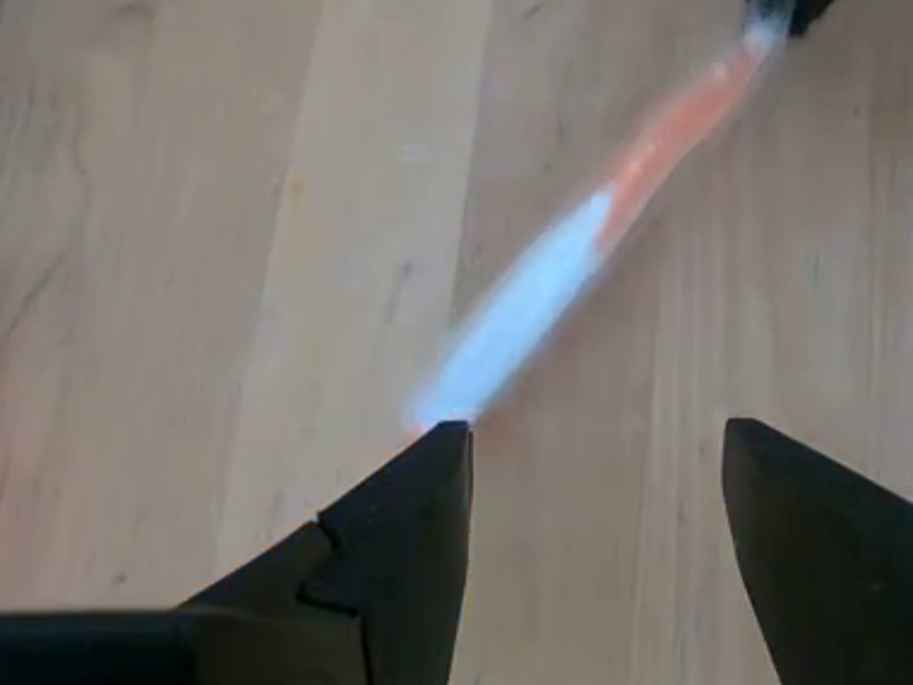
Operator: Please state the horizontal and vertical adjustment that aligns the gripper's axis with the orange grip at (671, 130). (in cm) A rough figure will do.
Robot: Right 3cm and up 3cm
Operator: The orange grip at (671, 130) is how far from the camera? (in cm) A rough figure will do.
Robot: 18cm
